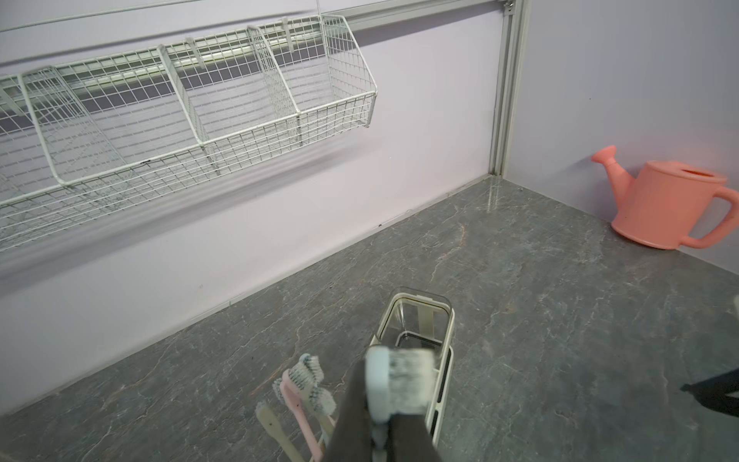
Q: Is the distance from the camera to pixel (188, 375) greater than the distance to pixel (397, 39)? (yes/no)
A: no
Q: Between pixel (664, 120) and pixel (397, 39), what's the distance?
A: 19.1 in
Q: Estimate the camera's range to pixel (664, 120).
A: 17.5 in
